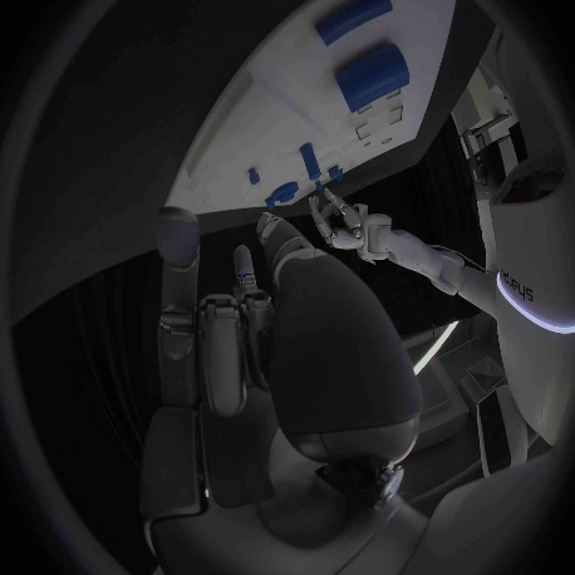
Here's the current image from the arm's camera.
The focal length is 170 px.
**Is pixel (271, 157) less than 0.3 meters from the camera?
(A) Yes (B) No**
(A)

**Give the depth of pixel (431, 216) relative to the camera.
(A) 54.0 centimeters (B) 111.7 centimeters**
(B)

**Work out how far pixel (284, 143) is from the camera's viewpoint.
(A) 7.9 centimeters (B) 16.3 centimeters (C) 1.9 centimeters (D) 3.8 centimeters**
(B)

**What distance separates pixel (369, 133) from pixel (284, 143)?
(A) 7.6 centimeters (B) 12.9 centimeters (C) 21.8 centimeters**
(B)

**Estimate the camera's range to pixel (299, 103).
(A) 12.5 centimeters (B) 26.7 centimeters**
(A)

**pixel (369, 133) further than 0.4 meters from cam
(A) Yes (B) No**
(B)

